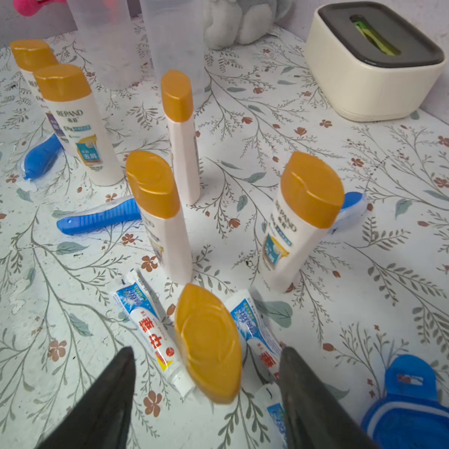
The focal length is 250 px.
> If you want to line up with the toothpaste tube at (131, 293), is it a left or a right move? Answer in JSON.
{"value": "left"}
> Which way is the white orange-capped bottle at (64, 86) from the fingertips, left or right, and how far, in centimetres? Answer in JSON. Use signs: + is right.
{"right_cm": -12.0}
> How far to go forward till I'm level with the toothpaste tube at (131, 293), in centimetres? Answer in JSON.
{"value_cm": 10.6}
